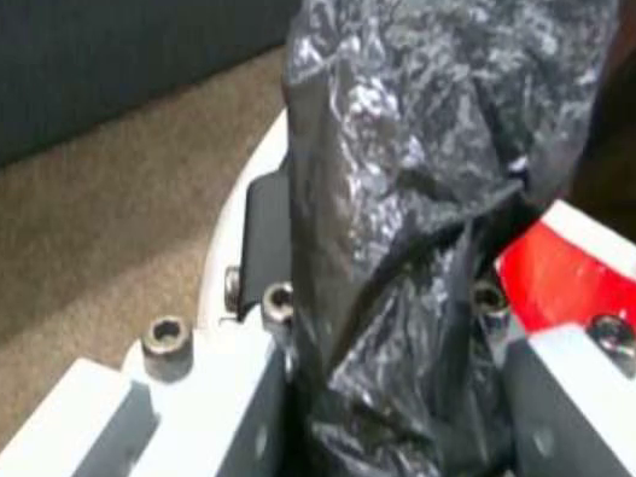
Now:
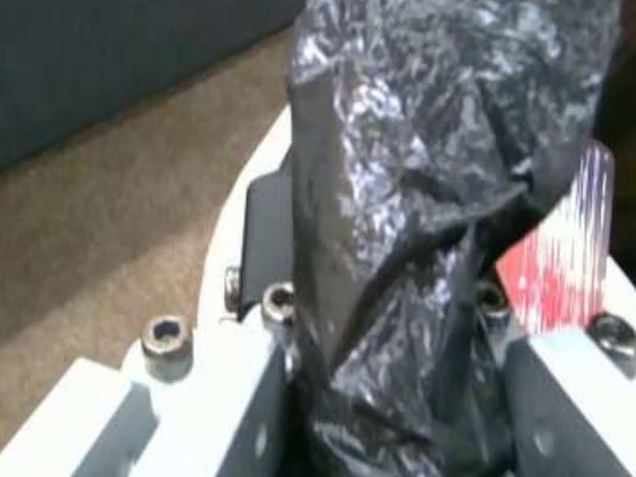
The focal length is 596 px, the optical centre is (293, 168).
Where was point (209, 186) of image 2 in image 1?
[222, 190]
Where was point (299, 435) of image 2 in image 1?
on the gripper
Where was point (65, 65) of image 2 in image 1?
[82, 53]
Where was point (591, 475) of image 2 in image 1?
on the gripper
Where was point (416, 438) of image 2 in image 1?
on the gripper
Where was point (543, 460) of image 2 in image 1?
on the gripper
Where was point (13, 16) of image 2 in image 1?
out of view
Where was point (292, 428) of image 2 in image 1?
on the gripper
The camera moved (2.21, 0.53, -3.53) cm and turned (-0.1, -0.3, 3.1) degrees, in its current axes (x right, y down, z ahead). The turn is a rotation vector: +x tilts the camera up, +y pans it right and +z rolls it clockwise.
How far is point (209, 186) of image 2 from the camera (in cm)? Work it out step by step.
In image 1: (222, 190)
Lens distortion: small
Corrected for the turn = (222, 190) rotated by (0.1, 0.3, -3.1) degrees = (226, 193)
Shift in x = 226 - 209 = 17 px
Pixels from centre = 226 - 293 = -67 px
Depth = (focal length * move right - pixels from centre * move ahead) / shift = (596 * 2.21 - (-67) * (-3.53)) / 17 = (1317.16 - 236.51) / 17 = 1080.65 / 17 = 63.6 cm
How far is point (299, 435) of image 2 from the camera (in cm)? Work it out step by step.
In image 1: it moves with the camera, so can't triangulate
Estimated depth ~ 9.2 cm
